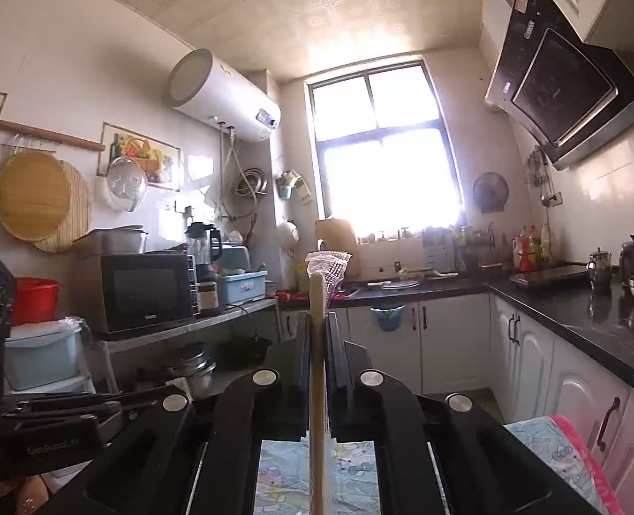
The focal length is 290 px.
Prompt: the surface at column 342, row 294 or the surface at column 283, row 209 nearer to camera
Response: The surface at column 342, row 294.

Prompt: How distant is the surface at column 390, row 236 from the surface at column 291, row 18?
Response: ~181 cm.

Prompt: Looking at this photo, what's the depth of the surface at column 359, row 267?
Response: ~217 cm.

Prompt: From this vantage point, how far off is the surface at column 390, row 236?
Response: ~210 cm.

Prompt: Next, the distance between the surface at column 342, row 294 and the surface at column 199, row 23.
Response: ~214 cm.

